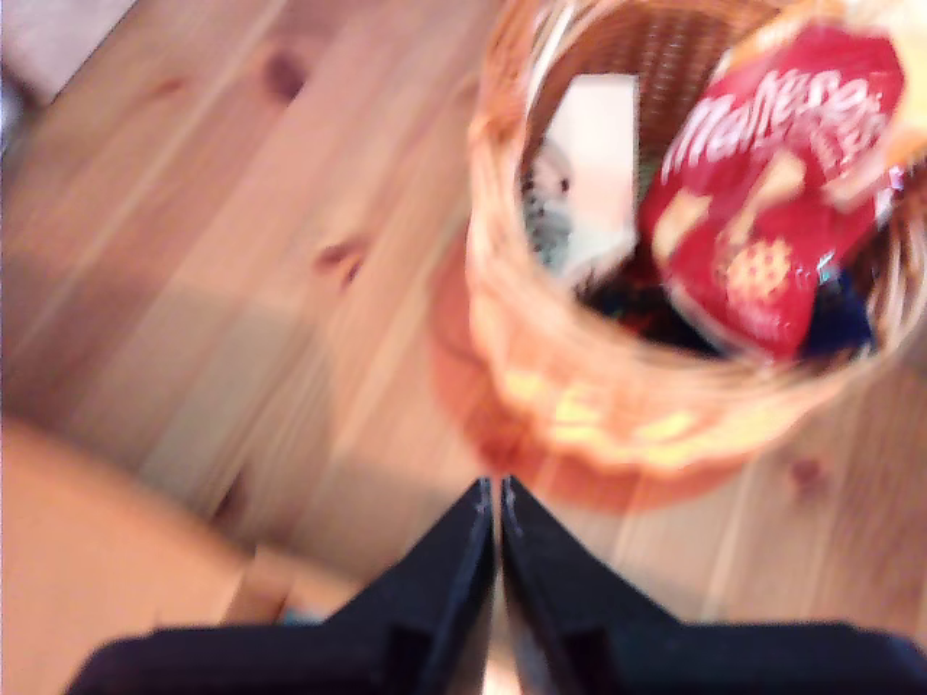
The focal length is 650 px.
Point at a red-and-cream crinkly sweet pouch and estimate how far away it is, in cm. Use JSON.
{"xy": [771, 187], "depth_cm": 24.0}
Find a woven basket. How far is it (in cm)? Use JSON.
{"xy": [616, 398], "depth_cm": 26.8}
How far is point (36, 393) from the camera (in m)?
0.360
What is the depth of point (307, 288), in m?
0.379
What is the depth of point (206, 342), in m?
0.367
